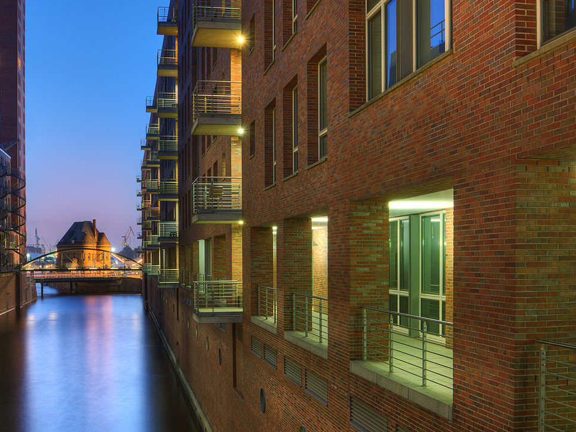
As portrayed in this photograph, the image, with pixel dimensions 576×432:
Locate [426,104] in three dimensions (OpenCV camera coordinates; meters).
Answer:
(1.52, -1.22, 7.33)

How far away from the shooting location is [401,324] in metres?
13.9

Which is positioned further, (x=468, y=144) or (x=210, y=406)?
(x=210, y=406)

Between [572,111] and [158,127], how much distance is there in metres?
56.9

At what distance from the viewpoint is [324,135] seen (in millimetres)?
12124

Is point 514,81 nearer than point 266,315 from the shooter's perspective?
Yes

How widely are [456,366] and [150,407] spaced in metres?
23.3

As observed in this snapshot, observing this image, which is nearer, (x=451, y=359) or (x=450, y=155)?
(x=450, y=155)

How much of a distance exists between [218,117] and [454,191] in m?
14.2

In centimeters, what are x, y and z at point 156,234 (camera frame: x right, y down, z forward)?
(-1189, 163, 6234)

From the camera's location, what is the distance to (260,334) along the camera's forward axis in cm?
1526

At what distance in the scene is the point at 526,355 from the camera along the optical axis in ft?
18.2

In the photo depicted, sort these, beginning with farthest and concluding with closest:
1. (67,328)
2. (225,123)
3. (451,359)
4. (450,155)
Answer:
(67,328) → (225,123) → (451,359) → (450,155)

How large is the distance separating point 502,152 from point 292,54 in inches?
329

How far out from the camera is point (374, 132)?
355 inches

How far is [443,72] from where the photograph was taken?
22.8 ft

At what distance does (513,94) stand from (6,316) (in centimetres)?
7386

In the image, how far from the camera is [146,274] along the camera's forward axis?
75471mm

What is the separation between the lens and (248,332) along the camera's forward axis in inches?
652

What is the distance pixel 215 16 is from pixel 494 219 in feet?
53.1

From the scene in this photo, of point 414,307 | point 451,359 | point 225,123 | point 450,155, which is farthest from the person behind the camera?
point 225,123

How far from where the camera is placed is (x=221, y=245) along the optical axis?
24.3 metres

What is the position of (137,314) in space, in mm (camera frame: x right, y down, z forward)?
(-15613, 10241, 71943)
